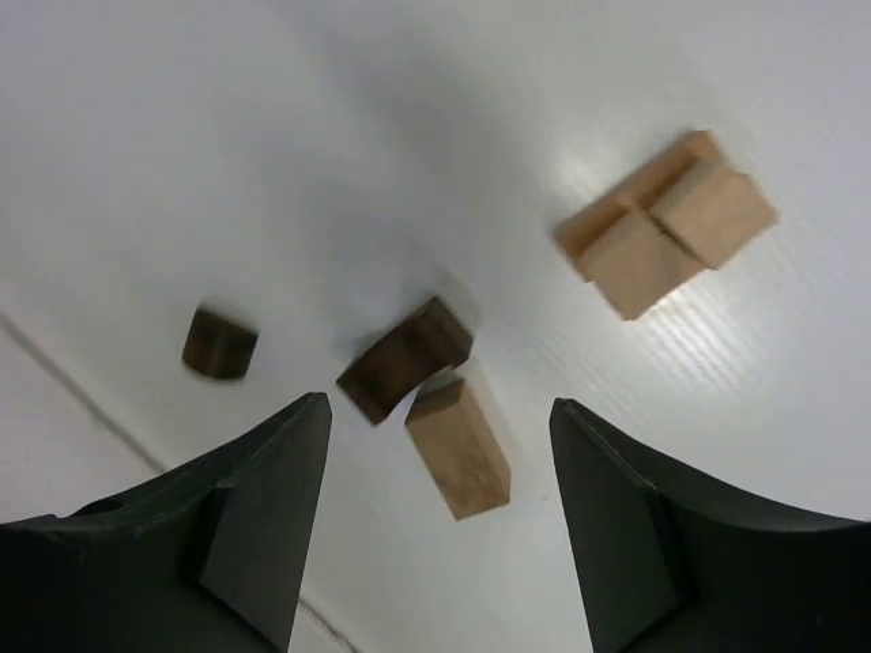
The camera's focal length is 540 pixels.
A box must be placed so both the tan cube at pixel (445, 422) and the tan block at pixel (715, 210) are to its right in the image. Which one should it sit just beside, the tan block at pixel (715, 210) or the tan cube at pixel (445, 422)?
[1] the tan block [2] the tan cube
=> [2] the tan cube
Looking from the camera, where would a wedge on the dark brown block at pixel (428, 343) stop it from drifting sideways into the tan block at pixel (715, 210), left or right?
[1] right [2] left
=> [1] right
